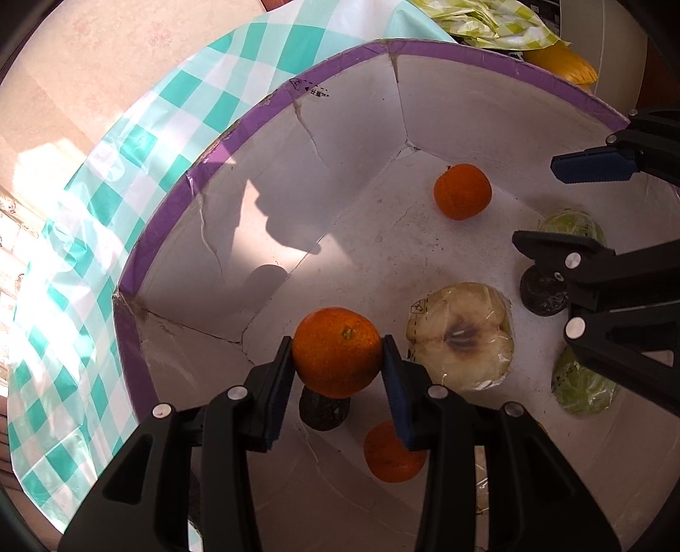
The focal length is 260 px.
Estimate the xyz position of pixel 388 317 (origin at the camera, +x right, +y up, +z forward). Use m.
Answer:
(0.033, -0.026, 0.174)

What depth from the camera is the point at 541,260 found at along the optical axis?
0.309 ft

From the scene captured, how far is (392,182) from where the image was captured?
0.699 ft

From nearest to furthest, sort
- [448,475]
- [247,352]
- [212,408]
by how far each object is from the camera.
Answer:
[448,475] → [212,408] → [247,352]

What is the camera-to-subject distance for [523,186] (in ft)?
0.530

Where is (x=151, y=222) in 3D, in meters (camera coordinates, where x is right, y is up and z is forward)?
(-0.097, 0.029, 0.107)

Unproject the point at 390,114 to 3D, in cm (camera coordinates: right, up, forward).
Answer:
(4.3, 13.7, 18.4)

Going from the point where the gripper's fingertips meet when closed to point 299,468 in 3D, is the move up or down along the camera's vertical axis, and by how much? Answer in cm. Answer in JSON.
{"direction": "down", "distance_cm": 6.7}

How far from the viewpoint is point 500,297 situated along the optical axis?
12.5 cm

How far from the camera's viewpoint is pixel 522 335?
14.1cm

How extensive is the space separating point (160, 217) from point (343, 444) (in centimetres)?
17.5

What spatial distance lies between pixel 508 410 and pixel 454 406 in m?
0.019

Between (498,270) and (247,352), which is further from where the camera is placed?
(247,352)

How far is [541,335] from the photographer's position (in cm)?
13.6

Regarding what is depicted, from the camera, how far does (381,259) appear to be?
0.625ft

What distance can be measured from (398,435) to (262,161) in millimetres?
158

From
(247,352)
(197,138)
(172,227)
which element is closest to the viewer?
(172,227)

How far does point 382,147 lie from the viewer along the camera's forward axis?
20.4 cm

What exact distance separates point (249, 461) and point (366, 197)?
0.206 m

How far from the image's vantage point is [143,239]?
0.105m

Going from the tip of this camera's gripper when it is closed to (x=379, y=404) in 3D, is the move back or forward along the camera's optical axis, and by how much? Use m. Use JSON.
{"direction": "forward", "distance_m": 0.022}

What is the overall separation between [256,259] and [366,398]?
12.0 centimetres

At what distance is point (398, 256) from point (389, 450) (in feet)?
0.428

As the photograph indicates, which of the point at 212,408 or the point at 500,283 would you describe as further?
the point at 500,283

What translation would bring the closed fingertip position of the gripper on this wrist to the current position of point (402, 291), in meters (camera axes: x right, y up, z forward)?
(0.044, 0.026, 0.047)

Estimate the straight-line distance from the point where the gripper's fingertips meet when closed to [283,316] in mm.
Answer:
78
